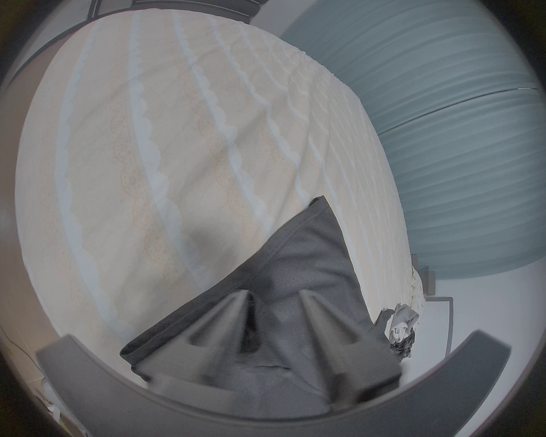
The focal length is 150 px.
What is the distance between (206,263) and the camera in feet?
0.36

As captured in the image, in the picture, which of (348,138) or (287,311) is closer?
(287,311)

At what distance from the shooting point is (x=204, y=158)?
121mm

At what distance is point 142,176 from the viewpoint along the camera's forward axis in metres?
0.09

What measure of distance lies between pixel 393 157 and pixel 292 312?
1557 mm

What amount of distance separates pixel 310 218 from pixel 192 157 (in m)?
0.14

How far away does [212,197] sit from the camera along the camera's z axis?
123mm

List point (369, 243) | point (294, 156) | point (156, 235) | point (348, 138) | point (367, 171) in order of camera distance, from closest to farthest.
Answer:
point (156, 235), point (294, 156), point (369, 243), point (348, 138), point (367, 171)

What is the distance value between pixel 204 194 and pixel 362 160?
471 mm

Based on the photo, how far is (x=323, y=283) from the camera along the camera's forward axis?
179 millimetres

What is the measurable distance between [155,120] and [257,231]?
142 mm

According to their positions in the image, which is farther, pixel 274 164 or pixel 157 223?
pixel 274 164

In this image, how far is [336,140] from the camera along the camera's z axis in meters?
0.31

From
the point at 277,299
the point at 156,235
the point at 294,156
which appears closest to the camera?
the point at 156,235

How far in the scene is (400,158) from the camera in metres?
1.01

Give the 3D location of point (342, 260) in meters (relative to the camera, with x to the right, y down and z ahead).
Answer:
(0.110, 0.064, 0.212)

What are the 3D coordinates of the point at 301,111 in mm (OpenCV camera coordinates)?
(53, -196, 231)

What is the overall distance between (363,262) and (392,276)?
1.167 feet

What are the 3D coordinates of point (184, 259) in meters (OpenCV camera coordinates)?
(-0.067, 0.031, 0.102)

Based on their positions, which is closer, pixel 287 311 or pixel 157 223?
pixel 157 223

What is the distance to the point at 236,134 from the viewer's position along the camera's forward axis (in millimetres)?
144

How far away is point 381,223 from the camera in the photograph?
1.363 feet

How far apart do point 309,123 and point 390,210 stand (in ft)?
1.92
